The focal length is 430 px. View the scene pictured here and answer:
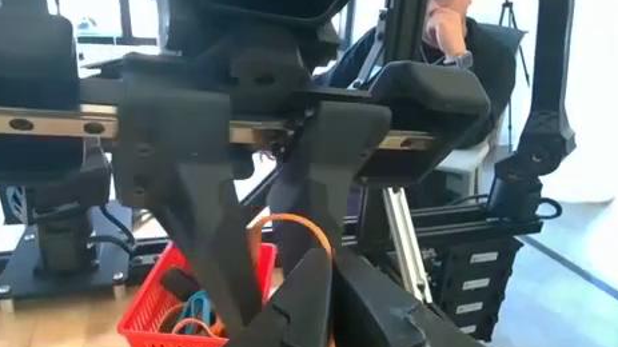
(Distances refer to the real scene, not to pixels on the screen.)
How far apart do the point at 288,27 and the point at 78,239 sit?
0.383 m

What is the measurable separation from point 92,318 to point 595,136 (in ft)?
10.810

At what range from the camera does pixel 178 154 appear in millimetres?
125

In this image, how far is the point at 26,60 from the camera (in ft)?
0.347

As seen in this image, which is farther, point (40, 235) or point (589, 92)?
point (589, 92)

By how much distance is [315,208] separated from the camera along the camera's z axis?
0.455 ft

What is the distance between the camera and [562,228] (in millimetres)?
2597

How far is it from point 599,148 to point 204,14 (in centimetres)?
342.7

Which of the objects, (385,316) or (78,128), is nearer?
(385,316)

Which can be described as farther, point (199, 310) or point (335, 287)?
point (199, 310)

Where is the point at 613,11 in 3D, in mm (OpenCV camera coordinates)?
(1811, -965, 2700)

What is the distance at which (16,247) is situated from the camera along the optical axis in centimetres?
46.7

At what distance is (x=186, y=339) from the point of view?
0.324 meters

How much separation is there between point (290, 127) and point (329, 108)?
25 mm

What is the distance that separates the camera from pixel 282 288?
0.261 feet

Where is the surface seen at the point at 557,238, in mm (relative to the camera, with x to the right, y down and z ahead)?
(1393, 367, 2477)

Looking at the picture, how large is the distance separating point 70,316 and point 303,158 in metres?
0.383

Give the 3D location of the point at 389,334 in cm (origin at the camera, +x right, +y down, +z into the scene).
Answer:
(1.2, 2.4, 6.4)

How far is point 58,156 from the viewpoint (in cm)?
14.1

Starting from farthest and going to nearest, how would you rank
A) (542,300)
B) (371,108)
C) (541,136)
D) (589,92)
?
(589,92)
(542,300)
(541,136)
(371,108)

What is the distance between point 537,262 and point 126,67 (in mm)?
2439

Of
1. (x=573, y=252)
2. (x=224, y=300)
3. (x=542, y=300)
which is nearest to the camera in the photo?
(x=224, y=300)

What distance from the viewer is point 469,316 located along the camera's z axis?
0.651 meters
